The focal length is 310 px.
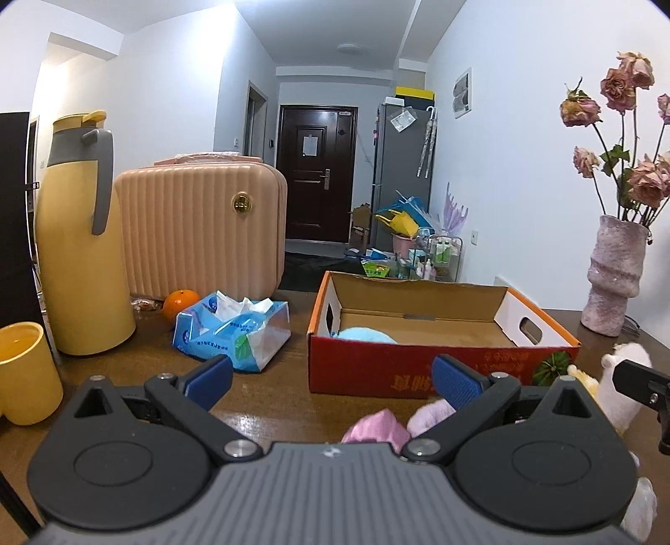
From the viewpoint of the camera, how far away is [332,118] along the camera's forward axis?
4276 mm

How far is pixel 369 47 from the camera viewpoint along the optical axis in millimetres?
3024

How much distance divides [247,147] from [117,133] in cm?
163.9

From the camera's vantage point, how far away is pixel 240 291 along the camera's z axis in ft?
1.55

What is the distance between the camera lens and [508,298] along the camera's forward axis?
48.8 cm

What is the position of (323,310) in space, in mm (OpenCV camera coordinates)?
(-13, 37, 385)

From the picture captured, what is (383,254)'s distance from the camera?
2.92 m

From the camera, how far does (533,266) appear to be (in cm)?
112.3

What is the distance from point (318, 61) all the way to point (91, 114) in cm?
442.1

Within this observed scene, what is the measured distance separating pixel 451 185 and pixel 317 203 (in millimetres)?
2728

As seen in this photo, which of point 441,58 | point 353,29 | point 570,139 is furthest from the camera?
point 353,29

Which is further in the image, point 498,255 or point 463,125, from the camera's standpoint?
point 463,125

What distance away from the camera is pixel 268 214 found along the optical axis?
446mm

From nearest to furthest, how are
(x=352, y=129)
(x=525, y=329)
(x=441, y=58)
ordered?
(x=525, y=329), (x=441, y=58), (x=352, y=129)

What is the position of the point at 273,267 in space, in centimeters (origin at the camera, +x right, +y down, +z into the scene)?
(-9.6, -2.0, 49.3)

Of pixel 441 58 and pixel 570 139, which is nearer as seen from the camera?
pixel 570 139

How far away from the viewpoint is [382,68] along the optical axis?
368.8 cm

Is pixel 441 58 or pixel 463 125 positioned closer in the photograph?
pixel 463 125

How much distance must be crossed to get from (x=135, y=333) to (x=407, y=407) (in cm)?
38.2

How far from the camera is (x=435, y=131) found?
2668mm

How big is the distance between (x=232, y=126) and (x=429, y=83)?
2.17m

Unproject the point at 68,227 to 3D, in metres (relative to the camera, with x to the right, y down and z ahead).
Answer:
(-0.310, -0.062, 0.264)

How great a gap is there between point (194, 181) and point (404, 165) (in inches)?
107.59
